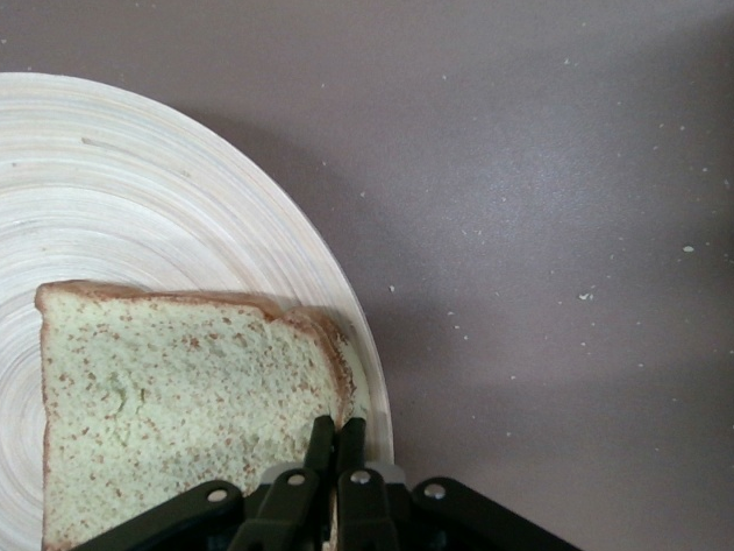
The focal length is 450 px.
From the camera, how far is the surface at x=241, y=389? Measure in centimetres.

Around 17.4 centimetres

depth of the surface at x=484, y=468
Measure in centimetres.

Around 20.1 centimetres

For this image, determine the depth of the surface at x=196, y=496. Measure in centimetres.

Around 10.8 centimetres

